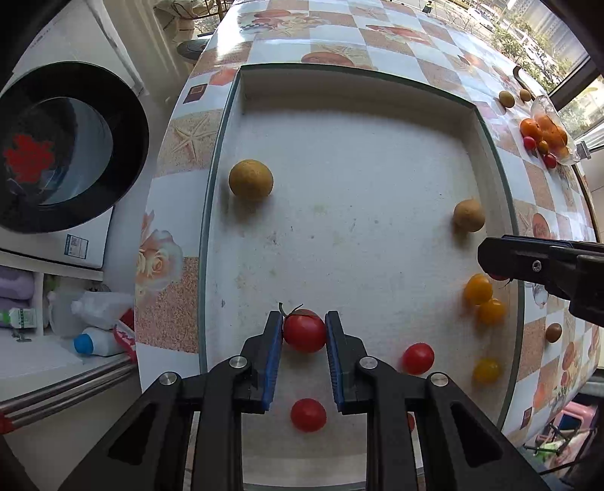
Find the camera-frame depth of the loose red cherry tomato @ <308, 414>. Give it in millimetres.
109 mm.
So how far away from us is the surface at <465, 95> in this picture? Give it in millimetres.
181 mm.
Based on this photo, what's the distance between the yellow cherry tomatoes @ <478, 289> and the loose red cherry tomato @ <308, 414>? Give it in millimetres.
135 mm.
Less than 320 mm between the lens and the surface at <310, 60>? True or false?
True.
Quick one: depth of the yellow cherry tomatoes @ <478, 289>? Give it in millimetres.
125 mm.
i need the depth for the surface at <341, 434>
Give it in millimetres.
123 mm.
